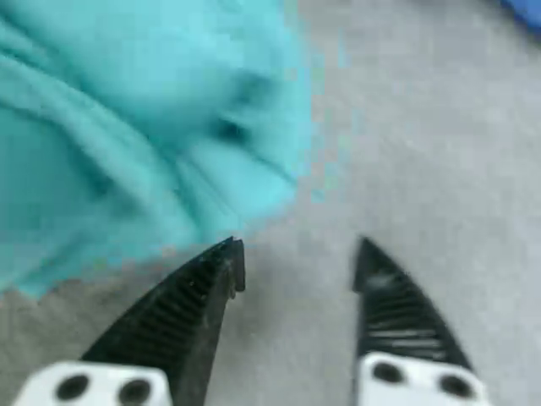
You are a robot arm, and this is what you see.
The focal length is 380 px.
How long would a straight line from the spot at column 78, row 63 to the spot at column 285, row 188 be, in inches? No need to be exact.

3 inches

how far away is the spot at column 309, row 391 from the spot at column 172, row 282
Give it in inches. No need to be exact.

4 inches

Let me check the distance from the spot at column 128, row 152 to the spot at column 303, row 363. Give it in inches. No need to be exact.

4 inches

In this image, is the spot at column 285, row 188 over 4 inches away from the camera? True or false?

True

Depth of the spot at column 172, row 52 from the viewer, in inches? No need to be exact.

5 inches

